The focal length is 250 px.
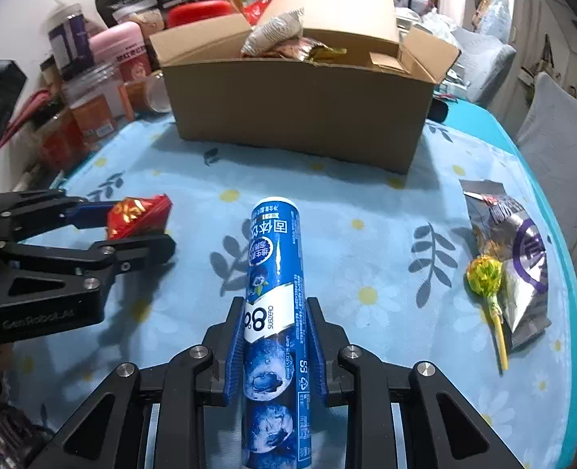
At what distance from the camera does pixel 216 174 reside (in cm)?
19.8

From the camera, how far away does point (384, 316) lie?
12.7 centimetres

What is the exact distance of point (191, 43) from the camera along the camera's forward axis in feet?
0.648

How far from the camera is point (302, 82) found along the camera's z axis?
0.154m

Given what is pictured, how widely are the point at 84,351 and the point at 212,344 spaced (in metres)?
0.114

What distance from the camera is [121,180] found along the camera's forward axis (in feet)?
0.664

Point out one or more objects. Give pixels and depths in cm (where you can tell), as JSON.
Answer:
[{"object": "blue tube", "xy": [274, 286], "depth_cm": 10.2}, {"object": "purple-silver snack bag", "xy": [513, 254]}, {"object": "yellow lollipop", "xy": [485, 282], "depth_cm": 11.8}, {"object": "red packet", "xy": [139, 215], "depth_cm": 12.0}]

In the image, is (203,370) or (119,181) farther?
(119,181)

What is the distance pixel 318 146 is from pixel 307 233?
0.085 metres

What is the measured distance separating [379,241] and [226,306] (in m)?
0.104

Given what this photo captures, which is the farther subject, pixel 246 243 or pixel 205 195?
pixel 205 195

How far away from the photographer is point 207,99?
186mm

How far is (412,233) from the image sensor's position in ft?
0.527

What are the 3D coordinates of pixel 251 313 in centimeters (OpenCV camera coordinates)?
(-1.5, 3.3, 9.8)

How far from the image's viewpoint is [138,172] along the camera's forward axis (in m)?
0.208

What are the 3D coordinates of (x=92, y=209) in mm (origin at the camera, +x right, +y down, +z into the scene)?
(-130, -17, 127)

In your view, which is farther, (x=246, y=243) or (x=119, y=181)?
(x=119, y=181)

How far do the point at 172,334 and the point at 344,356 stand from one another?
0.098 metres
